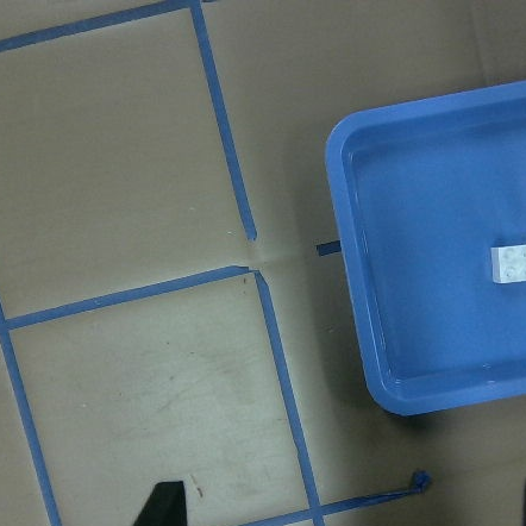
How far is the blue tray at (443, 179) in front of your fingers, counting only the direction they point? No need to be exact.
0.35 metres forward.
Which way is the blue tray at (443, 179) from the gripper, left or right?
Easy: right.
